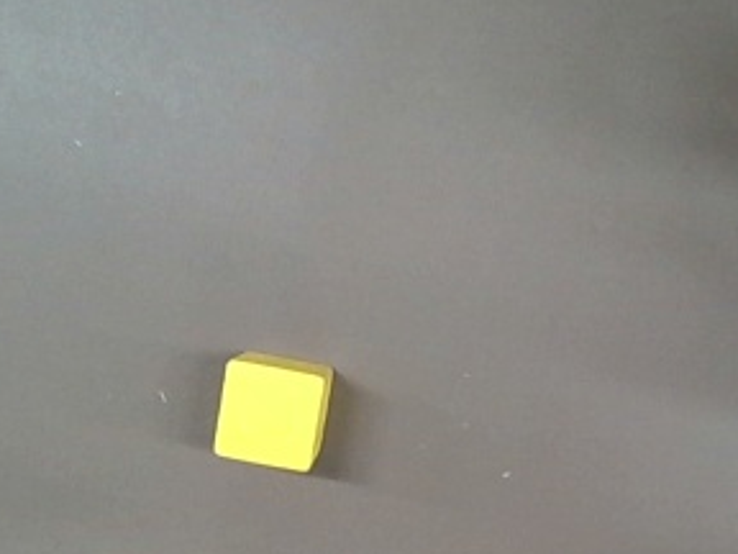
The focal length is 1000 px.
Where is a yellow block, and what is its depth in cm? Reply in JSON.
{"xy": [275, 398], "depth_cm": 49.7}
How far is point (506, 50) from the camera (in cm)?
51.7
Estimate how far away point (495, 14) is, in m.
0.514
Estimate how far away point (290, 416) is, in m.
0.498
